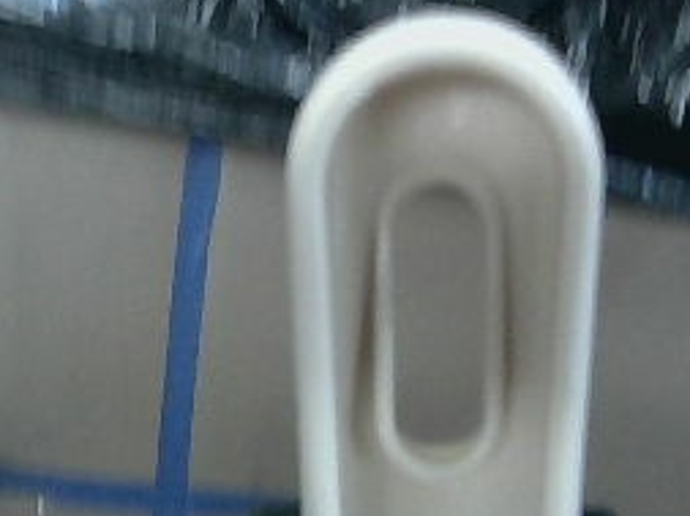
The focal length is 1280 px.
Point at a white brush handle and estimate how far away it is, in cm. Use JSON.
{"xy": [443, 154], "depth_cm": 14.4}
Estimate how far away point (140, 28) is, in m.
0.36
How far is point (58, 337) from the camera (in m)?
0.38
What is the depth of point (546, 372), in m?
0.14
